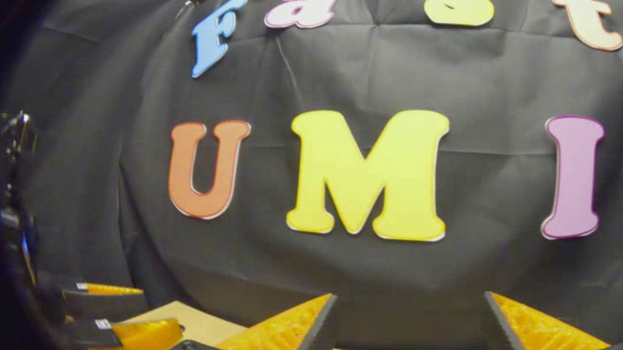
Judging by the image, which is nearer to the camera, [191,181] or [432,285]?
[432,285]

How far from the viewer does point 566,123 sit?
16.59 inches

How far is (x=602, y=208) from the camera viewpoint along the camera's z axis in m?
0.378

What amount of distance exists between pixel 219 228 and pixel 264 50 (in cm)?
61.5

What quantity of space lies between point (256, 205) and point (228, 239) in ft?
0.527

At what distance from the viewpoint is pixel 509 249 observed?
18.73 inches

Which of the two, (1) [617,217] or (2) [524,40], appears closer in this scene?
(1) [617,217]

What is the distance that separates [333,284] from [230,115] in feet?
1.987

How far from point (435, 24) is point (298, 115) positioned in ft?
1.522

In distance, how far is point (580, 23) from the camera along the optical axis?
0.400 metres

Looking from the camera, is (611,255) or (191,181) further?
(191,181)

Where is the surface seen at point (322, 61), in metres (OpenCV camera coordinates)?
(0.010, -0.345, 0.714)

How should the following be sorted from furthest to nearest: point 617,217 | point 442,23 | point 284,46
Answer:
point 284,46 → point 442,23 → point 617,217

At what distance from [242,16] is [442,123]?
0.828 metres

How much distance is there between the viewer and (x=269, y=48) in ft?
2.646

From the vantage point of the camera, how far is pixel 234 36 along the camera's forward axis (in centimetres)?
85.3

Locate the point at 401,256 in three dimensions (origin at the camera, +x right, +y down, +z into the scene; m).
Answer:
(0.191, 0.209, 0.580)

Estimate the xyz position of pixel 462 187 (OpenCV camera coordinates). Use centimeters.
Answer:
(31.6, 2.9, 53.0)

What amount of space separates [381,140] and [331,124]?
13.5 centimetres

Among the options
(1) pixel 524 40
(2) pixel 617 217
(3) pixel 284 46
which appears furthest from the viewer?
(3) pixel 284 46

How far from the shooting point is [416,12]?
25.01 inches

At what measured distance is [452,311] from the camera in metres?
0.551

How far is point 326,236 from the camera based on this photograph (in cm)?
65.4
